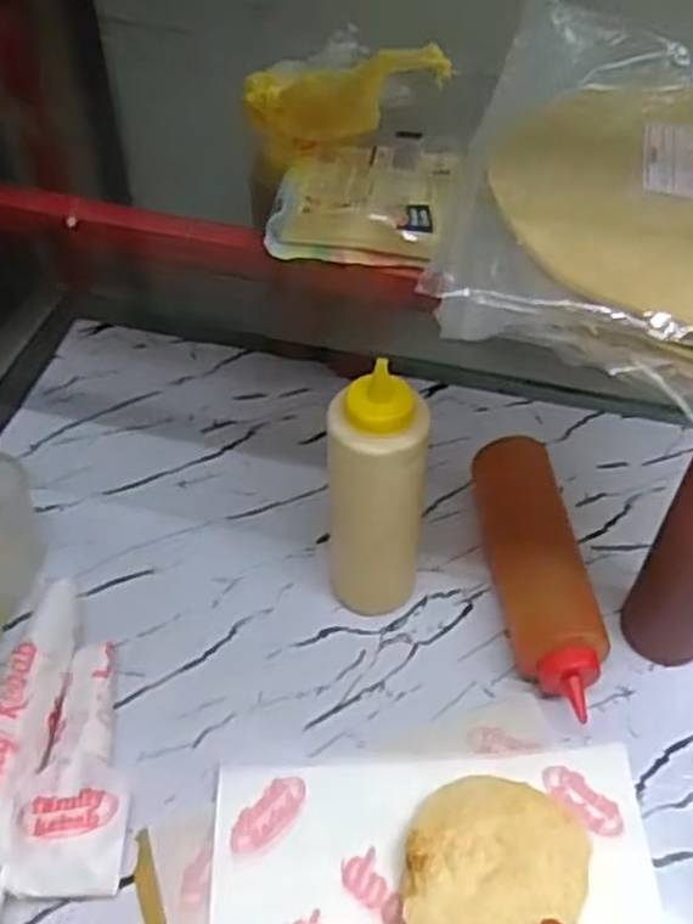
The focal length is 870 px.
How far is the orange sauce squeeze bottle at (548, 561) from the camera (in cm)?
60.3
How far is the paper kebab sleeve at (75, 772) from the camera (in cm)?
51.5
